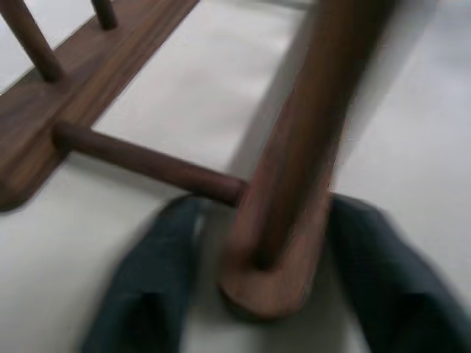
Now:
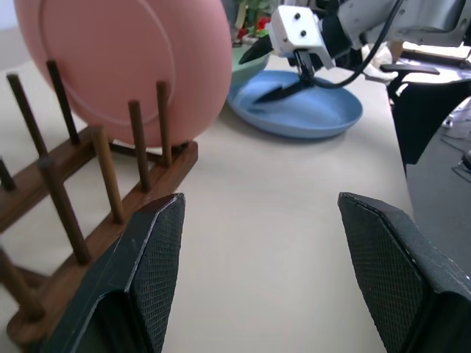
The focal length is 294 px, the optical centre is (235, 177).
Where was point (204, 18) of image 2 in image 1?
out of view
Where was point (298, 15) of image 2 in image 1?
out of view
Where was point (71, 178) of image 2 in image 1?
out of view
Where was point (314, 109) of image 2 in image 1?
out of view
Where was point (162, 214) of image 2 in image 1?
on the gripper
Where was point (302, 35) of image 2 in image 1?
out of view
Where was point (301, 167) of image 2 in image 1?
out of view
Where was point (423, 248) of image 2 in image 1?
on the gripper
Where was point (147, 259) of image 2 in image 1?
on the gripper
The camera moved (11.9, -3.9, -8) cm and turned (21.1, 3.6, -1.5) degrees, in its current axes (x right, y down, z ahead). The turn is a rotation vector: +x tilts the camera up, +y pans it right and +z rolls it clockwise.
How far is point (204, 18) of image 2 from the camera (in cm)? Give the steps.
In image 1: out of view, so can't triangulate
Estimated depth ≈ 19.9 cm
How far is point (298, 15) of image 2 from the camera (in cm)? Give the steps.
In image 1: out of view, so can't triangulate
Estimated depth ≈ 31.8 cm
